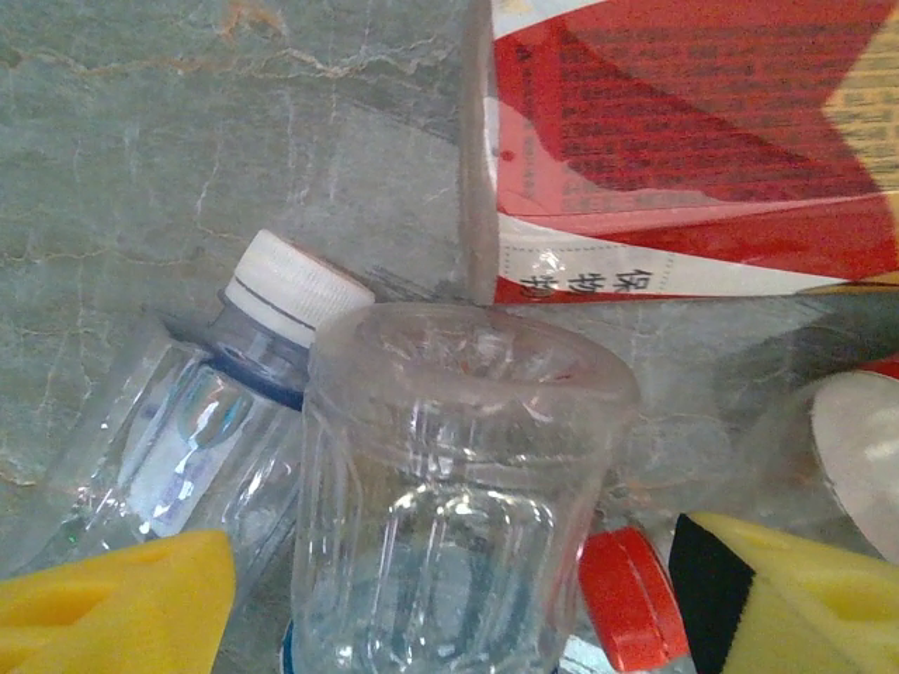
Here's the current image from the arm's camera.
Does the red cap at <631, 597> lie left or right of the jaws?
right
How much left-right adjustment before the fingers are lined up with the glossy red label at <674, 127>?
right 38mm
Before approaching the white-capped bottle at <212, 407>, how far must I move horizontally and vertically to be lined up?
left 50mm, up 8mm
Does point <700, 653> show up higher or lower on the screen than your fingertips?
lower
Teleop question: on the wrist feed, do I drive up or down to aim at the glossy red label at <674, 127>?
up
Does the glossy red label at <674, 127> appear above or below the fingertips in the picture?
above
